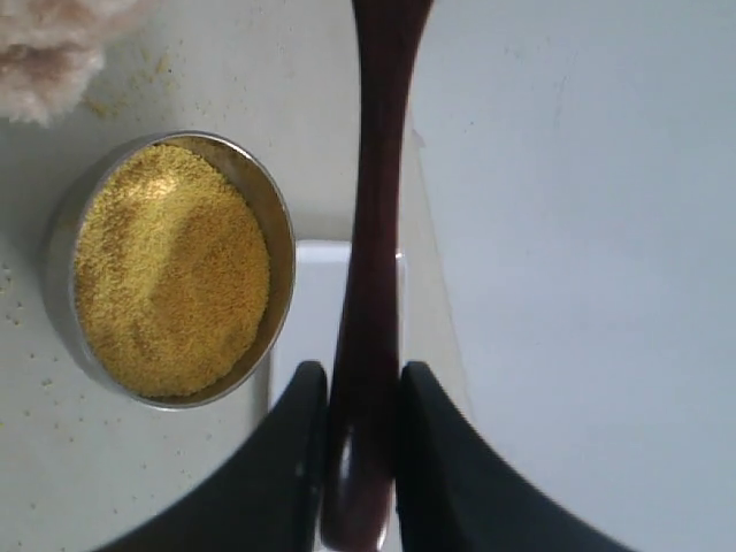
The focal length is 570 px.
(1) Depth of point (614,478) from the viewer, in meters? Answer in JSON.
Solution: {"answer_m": 0.666}
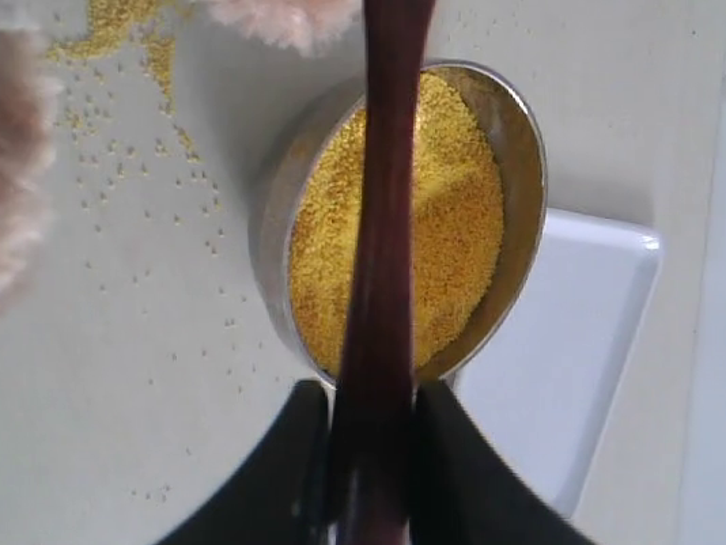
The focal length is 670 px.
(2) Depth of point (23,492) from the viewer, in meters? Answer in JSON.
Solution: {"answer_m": 0.265}
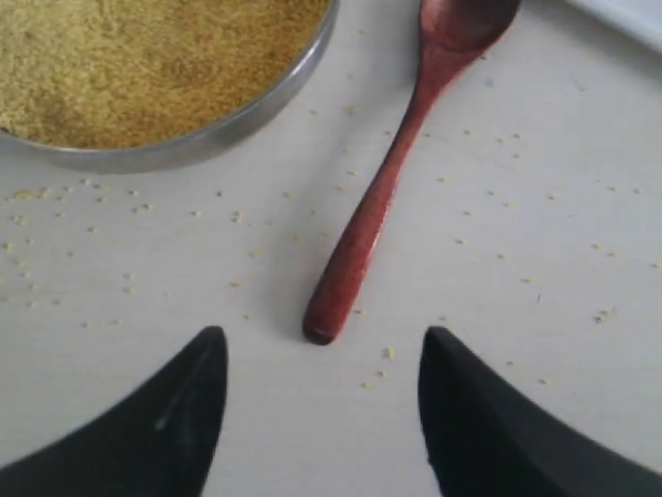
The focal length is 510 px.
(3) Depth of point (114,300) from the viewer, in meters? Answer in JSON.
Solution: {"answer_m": 0.196}
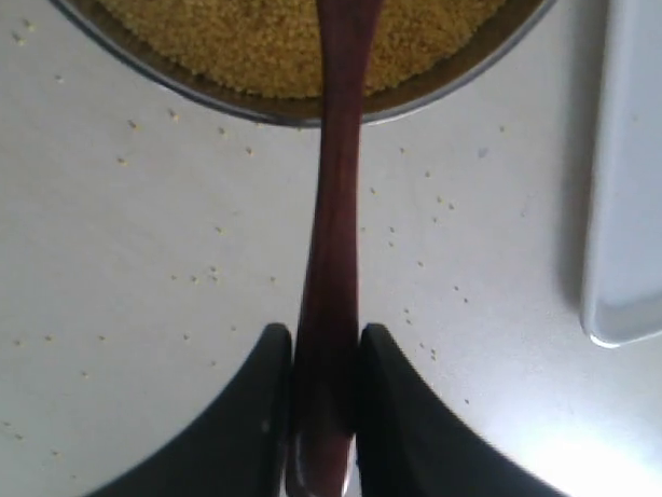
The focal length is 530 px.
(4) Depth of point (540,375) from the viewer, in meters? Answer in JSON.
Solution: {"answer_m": 0.303}
